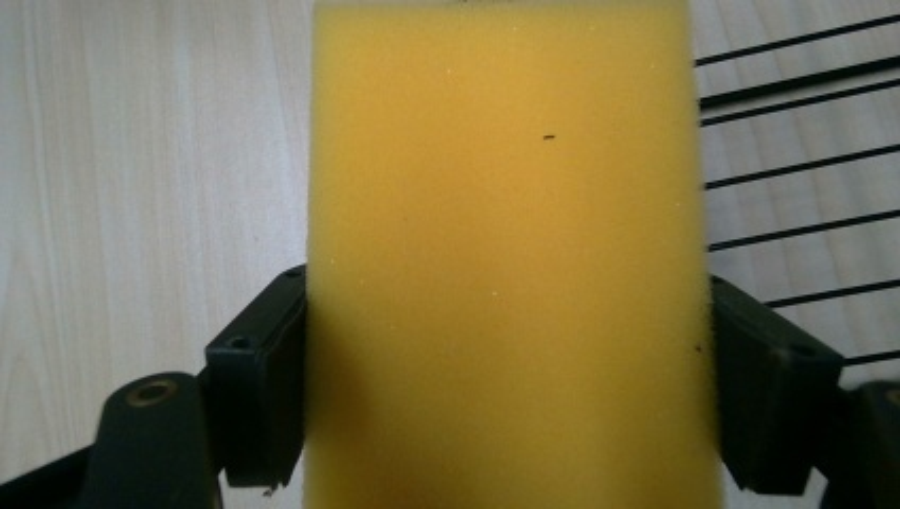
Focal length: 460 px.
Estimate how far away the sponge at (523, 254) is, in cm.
8.0
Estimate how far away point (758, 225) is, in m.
0.156
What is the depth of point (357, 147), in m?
0.078
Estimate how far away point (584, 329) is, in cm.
7.7
